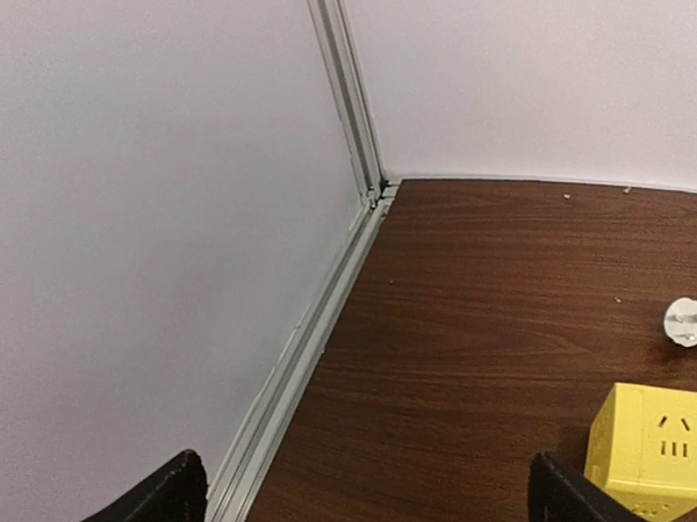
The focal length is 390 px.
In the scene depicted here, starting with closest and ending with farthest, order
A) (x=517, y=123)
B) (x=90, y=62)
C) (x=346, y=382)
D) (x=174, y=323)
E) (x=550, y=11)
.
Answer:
(x=90, y=62) < (x=174, y=323) < (x=346, y=382) < (x=550, y=11) < (x=517, y=123)

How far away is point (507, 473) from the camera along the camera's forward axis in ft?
0.646

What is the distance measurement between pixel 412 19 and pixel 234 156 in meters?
0.263

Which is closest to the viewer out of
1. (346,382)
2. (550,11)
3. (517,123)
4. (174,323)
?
(174,323)

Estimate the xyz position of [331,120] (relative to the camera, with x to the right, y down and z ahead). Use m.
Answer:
(-0.020, -0.165, 0.439)

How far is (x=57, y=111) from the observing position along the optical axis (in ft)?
0.502

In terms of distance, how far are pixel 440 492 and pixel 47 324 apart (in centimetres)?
23.5

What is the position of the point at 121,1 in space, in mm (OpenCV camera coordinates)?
(-137, -156, 173)

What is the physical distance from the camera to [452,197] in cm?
43.2

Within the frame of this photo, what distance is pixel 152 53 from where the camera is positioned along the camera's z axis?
204 mm

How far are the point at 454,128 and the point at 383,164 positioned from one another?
113 millimetres

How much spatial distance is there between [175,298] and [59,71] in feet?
0.518

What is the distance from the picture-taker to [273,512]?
212 millimetres

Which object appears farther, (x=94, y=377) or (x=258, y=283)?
(x=258, y=283)

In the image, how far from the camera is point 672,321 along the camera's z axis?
20.9cm

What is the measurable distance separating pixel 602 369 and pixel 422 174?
34.9 centimetres

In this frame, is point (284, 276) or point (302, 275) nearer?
point (284, 276)

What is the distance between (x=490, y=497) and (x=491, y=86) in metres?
0.405

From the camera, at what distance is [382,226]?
1.373ft

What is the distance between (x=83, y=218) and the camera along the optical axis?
0.175 metres

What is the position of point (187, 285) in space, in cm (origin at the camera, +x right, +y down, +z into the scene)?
(-10.9, 1.6, 25.1)

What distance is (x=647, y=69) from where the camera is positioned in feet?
0.990
